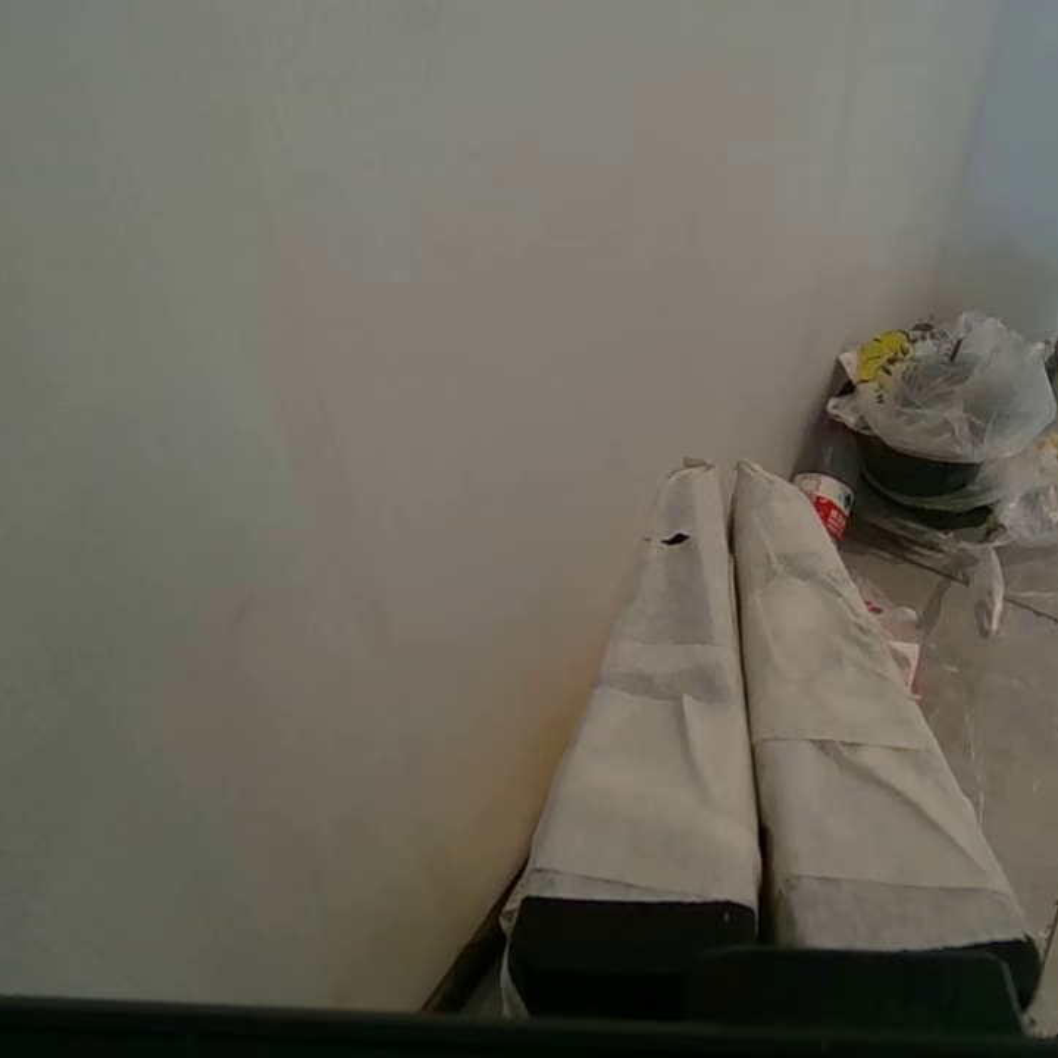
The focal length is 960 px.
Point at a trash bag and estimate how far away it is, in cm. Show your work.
Location: (957, 401)
Endpoints: (841, 420), (1045, 370)
Span in pixels = sqrt((1045 - 841)^2 + (420 - 370)^2) = 210 px
Real span ≈ 20.3 cm
Depth = focal length * real span / span in pixels = 960 * 20.3 / 210 = 92.8 cm
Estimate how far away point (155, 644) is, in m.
0.331
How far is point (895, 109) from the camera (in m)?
0.803
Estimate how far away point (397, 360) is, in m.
0.384
